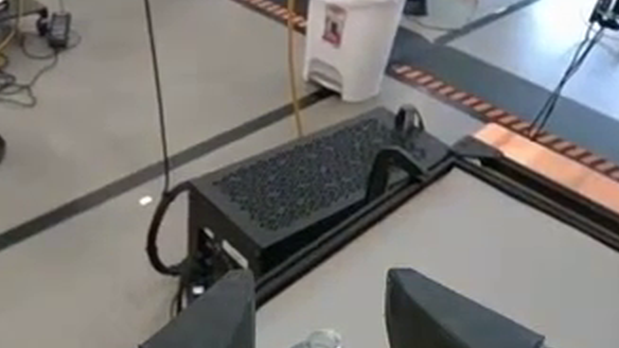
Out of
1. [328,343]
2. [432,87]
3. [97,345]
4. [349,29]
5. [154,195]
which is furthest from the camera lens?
[432,87]

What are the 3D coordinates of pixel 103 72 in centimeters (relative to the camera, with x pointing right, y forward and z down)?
(-92.8, 270.7, -45.4)

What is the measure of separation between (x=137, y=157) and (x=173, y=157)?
5.20 inches

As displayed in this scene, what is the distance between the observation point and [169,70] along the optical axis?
9.184ft

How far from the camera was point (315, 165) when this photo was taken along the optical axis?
134.0cm

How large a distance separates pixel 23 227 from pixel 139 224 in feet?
1.18

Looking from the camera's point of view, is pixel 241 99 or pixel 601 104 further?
pixel 601 104

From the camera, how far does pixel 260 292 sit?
0.64 m

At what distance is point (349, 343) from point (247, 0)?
316.1 centimetres

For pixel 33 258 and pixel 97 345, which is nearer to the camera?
pixel 97 345

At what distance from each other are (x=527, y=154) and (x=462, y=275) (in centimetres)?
30.6

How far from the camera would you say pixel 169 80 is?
2720 millimetres

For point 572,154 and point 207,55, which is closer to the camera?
point 572,154

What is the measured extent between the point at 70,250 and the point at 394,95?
1.59 meters

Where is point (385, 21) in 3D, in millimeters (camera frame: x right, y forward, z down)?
(300, 2542, -615)

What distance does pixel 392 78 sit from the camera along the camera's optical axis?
2.94 metres

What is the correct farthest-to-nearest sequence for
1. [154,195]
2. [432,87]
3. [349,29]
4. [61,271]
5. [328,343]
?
[432,87] → [349,29] → [154,195] → [61,271] → [328,343]

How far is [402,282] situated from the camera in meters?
0.10

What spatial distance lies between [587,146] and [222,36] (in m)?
1.78

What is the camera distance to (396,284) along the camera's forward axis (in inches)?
3.92

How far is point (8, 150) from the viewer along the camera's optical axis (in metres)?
2.17

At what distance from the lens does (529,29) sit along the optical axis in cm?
364.5

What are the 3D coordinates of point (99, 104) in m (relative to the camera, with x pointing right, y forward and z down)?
(-0.871, 2.488, -0.285)
